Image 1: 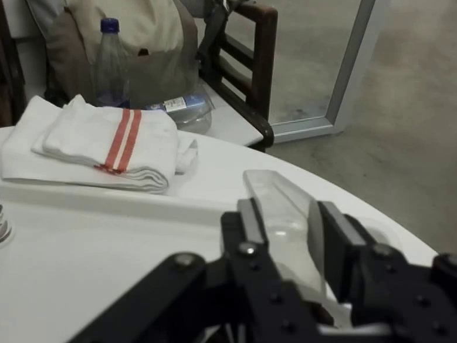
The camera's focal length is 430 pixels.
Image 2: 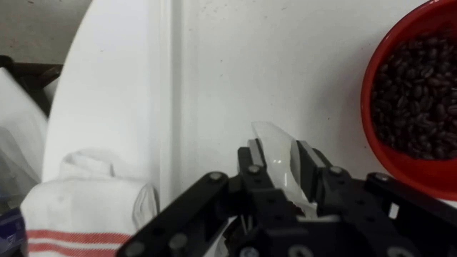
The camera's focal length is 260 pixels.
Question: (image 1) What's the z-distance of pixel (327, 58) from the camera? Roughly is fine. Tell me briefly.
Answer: Roughly 248 cm.

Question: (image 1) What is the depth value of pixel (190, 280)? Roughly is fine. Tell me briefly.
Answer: Depth: 11 cm.

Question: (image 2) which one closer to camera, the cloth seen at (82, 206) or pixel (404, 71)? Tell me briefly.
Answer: It's pixel (404, 71).

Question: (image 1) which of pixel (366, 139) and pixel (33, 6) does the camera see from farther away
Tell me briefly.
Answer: I think pixel (366, 139).

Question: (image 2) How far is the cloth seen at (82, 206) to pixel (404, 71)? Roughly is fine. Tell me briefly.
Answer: Somewhere around 34 cm.

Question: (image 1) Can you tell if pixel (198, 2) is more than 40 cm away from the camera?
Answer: yes

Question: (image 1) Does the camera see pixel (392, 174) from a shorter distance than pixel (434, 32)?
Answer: yes

